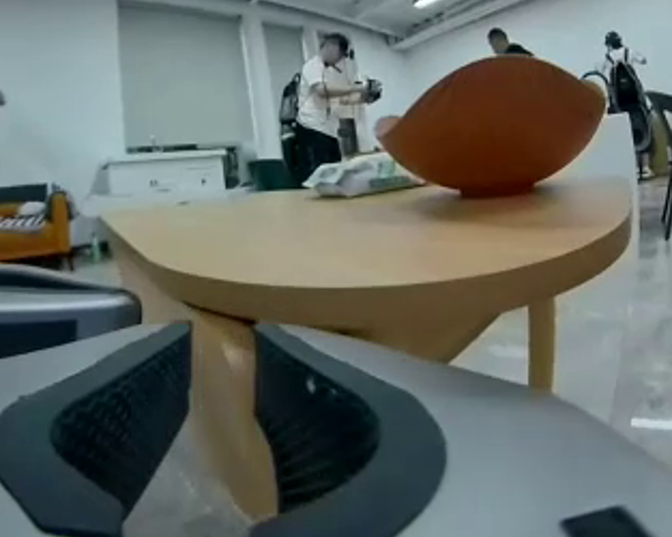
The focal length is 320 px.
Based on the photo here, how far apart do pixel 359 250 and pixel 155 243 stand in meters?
0.153

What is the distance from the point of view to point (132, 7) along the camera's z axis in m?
2.067

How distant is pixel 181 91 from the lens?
2693 mm

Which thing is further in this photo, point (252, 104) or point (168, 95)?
point (252, 104)

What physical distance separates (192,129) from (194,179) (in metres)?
0.928

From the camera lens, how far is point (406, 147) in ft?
0.918

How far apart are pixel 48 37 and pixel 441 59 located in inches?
208.36

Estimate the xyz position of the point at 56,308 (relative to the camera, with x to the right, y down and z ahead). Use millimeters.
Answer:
(-109, 24, 104)

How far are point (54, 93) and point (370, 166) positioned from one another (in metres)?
2.934

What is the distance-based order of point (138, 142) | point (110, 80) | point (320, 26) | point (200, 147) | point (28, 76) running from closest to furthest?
point (28, 76), point (110, 80), point (138, 142), point (200, 147), point (320, 26)

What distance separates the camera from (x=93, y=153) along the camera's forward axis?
83.39 inches

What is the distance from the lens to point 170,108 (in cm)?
265.0

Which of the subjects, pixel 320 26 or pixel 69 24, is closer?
pixel 69 24

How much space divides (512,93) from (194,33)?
3753 millimetres

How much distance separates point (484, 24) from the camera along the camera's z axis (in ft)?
13.077

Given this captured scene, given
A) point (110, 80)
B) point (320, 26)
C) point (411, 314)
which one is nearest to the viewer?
point (411, 314)

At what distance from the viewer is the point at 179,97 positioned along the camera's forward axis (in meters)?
2.690

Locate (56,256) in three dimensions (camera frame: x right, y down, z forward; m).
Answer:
(-1.950, 0.045, 1.796)

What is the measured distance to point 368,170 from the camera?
0.459 metres

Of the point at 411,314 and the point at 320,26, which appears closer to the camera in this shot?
the point at 411,314

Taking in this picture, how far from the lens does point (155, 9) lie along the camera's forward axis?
225.4 cm

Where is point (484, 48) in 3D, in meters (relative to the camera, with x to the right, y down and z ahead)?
(2.386, -2.926, 4.135)

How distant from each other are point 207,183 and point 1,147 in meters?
1.819
